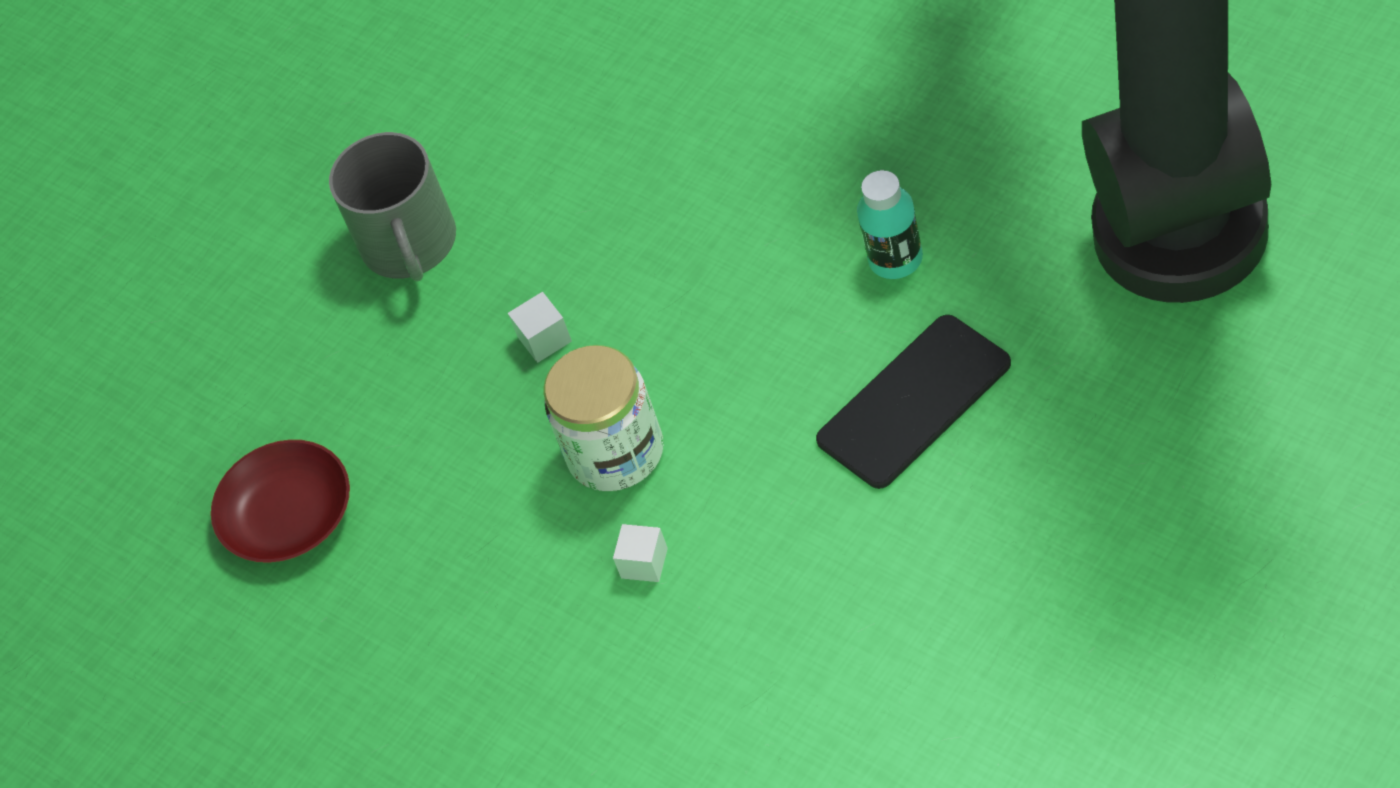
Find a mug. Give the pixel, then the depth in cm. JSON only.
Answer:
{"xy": [384, 185], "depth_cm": 245.6}

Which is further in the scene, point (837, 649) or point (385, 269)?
point (385, 269)

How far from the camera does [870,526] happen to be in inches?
86.98

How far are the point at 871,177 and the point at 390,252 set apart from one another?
42.1 cm

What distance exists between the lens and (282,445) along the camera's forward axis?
2.333m

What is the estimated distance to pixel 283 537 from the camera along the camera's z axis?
230.0cm

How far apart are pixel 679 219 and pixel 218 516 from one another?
1.509 feet

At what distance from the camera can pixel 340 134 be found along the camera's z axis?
253.8cm

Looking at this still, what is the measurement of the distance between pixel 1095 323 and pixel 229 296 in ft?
2.444

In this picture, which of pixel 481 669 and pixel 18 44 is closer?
pixel 481 669

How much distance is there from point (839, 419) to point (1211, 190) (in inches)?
13.42

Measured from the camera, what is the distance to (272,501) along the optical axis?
2.322m

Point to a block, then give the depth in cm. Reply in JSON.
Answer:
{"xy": [540, 327], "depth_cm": 233.3}

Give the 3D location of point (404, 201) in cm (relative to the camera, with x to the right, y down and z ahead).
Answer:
(-24.5, -16.0, 235.9)

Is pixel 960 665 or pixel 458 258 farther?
pixel 458 258

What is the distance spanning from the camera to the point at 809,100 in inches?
96.89

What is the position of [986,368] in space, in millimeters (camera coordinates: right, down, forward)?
(228, -20, 2262)

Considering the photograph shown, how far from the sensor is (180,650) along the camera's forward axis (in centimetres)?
226.2

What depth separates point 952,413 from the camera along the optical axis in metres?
2.244
